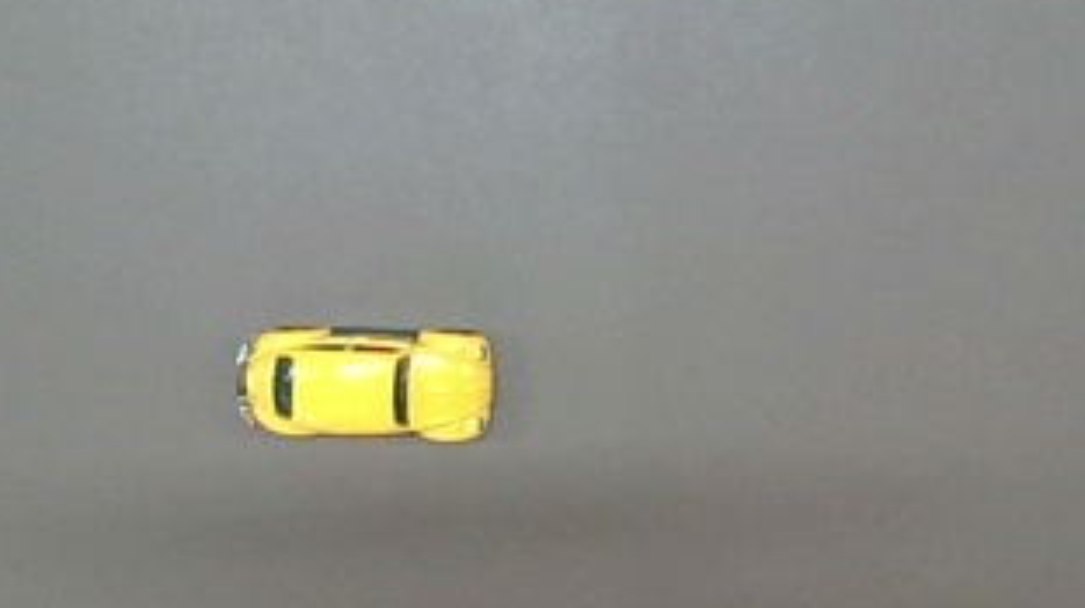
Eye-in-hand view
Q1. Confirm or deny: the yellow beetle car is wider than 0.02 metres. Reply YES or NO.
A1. YES

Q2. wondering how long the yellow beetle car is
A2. 0.109 metres

